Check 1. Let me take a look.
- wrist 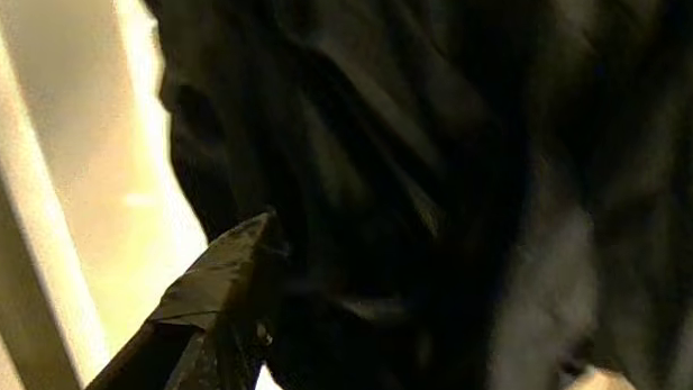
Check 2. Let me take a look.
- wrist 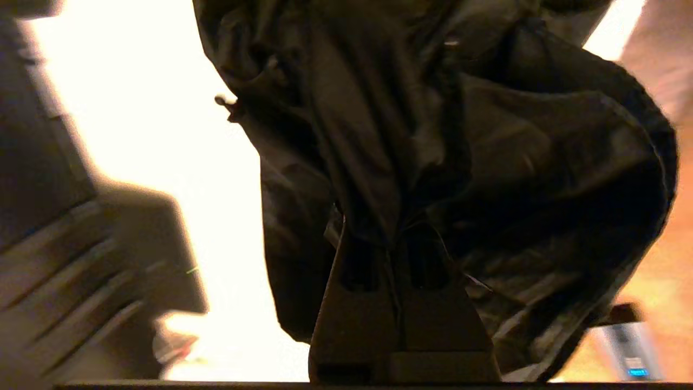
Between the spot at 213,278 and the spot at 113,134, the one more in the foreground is the spot at 113,134.
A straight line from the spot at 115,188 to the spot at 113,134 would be sixty-nine millimetres long.
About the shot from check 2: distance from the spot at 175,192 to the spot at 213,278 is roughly one hundred eighteen millimetres
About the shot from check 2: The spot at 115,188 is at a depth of three hundred eighty-two millimetres.
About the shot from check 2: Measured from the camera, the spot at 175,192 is three hundred sixty-two millimetres away.
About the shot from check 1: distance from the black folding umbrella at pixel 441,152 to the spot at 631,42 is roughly fifty-seven millimetres
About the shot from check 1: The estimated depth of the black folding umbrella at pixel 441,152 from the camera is one hundred eighty-two millimetres.
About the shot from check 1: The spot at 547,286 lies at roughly one hundred sixty-eight millimetres from the camera.
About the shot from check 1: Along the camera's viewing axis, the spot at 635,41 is one hundred eighty-two millimetres out.
